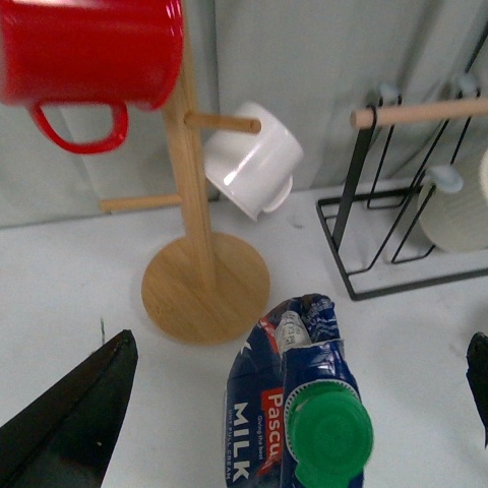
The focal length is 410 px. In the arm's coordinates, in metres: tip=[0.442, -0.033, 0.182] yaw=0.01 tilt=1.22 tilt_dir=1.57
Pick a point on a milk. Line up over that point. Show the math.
Milk: pixel (288, 408)
Spot straight below the gripper: (266, 455)
Error right in the picture ≈ 0.005 m
Error up in the picture ≈ 0.002 m
Picture right, in the arm's axes = (cos(yaw), sin(yaw)) = (cos(0.01), sin(0.01)) = (1.000, 0.010)
Picture up, in the arm's axes = (-sin(yaw), cos(yaw)) = (-0.010, 1.000)
Move = error right * picture right + error up * picture up = 0.005 * (1.000, 0.010) + 0.002 * (-0.010, 1.000) = (0.005, 0.002) m
Goal = tip + move = (0.442, -0.033) + (0.005, 0.002) = (0.447, -0.031) m
Distance to move = sqrt(0.005^2 + 0.002^2) = 0.005 m
Lined up before the move (within 0.02 m)? 0.005 < 0.02, so yes
